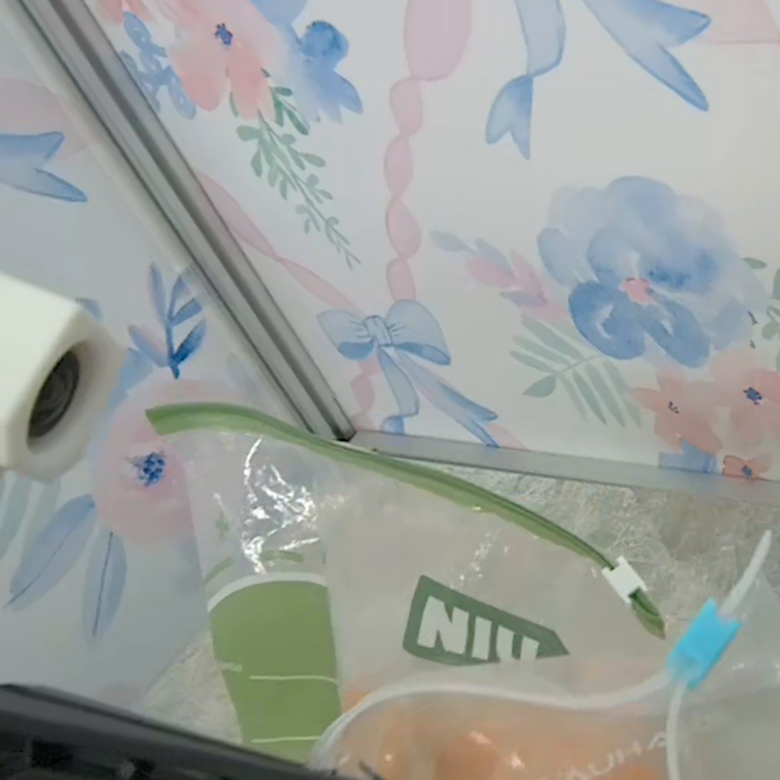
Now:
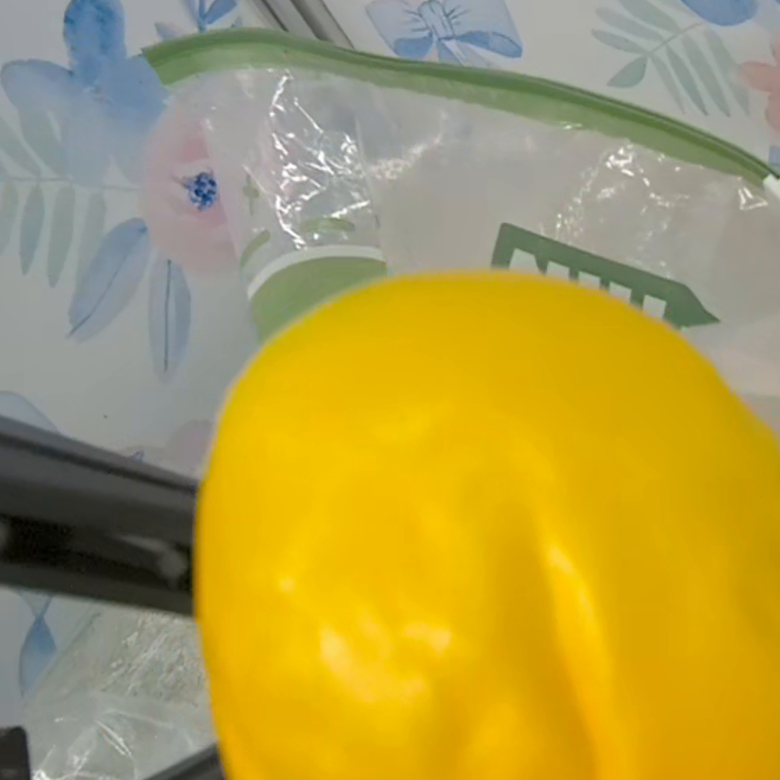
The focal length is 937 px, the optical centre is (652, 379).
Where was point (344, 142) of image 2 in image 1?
[301, 493]
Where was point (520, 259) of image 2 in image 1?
[432, 605]
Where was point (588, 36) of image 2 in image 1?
[507, 355]
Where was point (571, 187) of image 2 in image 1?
[472, 554]
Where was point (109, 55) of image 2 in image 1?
hidden
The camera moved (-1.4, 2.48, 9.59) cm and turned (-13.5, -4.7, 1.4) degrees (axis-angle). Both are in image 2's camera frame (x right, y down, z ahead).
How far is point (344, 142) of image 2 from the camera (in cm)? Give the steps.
Same point in image 1: (301, 493)
Lens distortion: small, but non-square pixels can throw off triangulation
Depth by eye: about 28.8 cm
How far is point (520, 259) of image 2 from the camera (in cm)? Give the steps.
Same point in image 1: (432, 605)
Lens distortion: small, but non-square pixels can throw off triangulation
Depth by eye: about 24.9 cm
